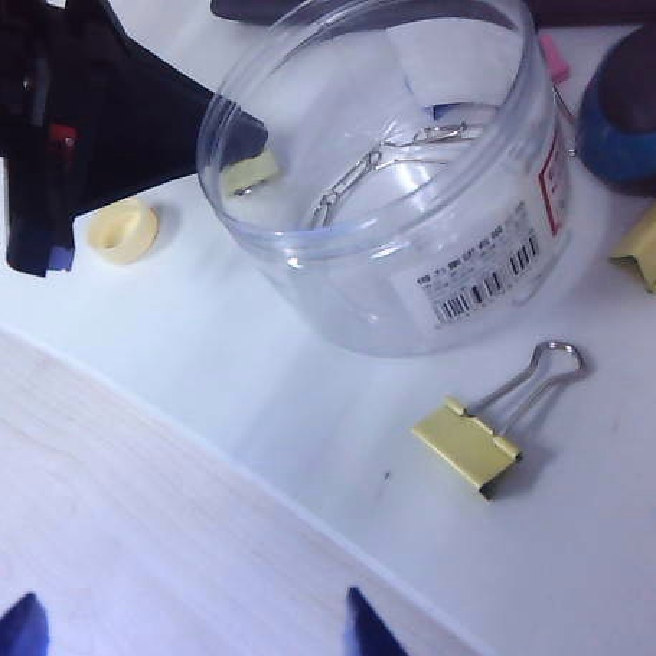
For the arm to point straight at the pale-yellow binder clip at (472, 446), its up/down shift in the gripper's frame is 36 mm down.
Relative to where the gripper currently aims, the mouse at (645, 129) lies 109 mm to the right and 39 mm up.
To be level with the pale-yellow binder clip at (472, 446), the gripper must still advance 77 mm.
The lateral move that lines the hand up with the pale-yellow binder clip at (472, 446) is 65 mm to the right.
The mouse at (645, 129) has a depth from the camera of 175 mm.
